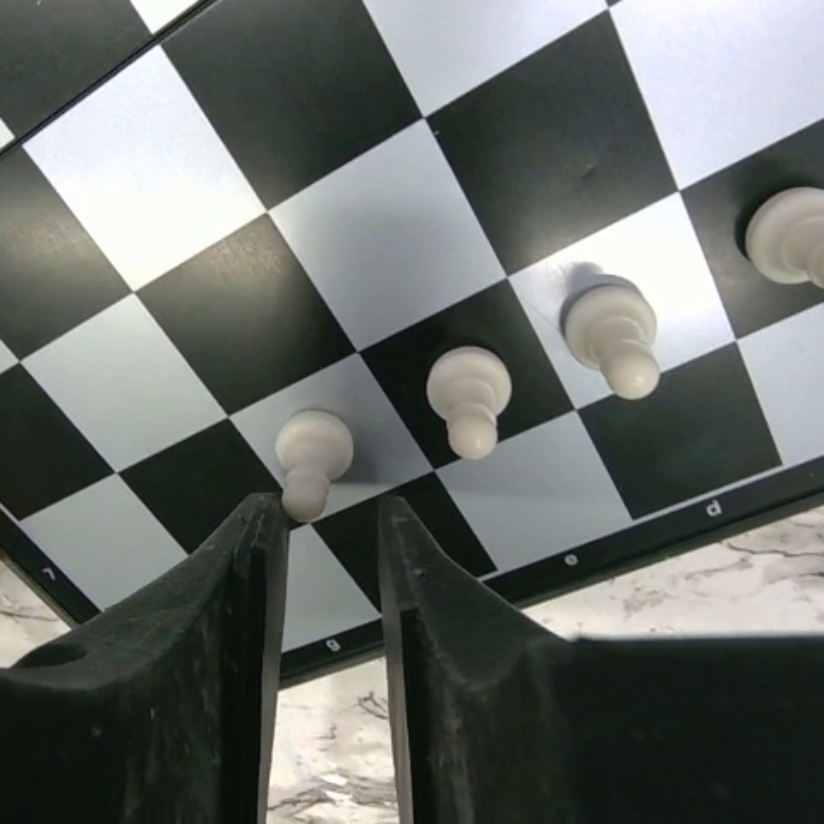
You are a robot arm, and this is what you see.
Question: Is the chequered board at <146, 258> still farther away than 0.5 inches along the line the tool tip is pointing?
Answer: yes

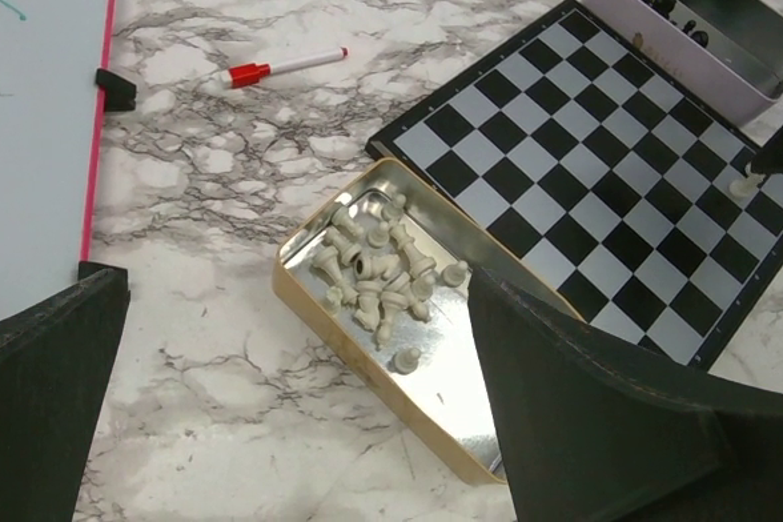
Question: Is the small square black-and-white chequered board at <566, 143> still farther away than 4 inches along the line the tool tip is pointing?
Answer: yes

